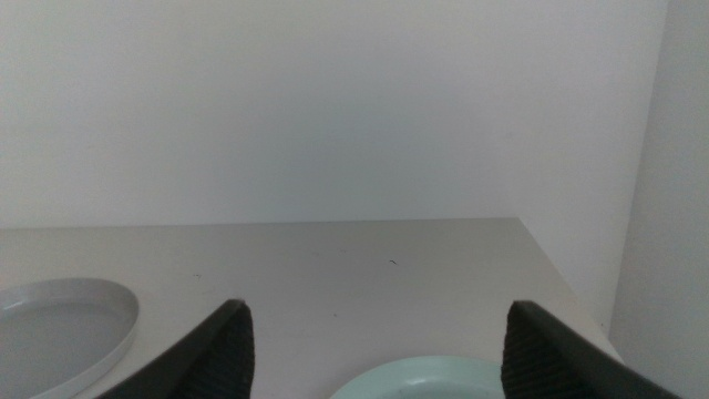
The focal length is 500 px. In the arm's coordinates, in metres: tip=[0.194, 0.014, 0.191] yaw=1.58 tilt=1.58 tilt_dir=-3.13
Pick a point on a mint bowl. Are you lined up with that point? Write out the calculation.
Mint bowl: pixel (444, 376)
Going straight down, the gripper lands: below the image
Error right in the image ~ 0.053 m
Error up in the image ~ 0.201 m
Image right, in the arm's axes = (cos(yaw), sin(yaw)) = (cos(1.58), sin(1.58)) = (-0.009, 1.000)
Image up, in the arm's axes = (-sin(yaw), cos(yaw)) = (-1.000, -0.009)
Move = error right * image right + error up * image up = 0.053 * (-0.009, 1.000) + 0.201 * (-1.000, -0.009) = (-0.201, 0.051) m
New position = tip + move = (0.194, 0.014) + (-0.201, 0.051) = (-0.007, 0.065) m
Length of the move = sqrt((-0.201)**2 + 0.051**2) = 0.207 m
Lined up (within 0.02 m)? 0.207 >= 0.02, so no
